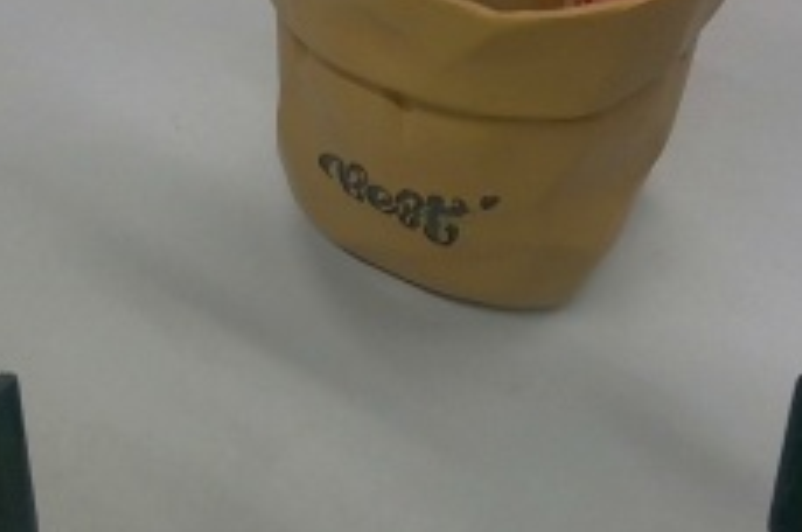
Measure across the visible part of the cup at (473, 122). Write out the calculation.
True span ≈ 7.4 cm
Edges: (278, 122), (670, 122)
Span in the image = 670 − 278 = 392 px
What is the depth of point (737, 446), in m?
0.15
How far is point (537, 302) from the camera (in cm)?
16.2
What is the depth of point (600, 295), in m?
0.17
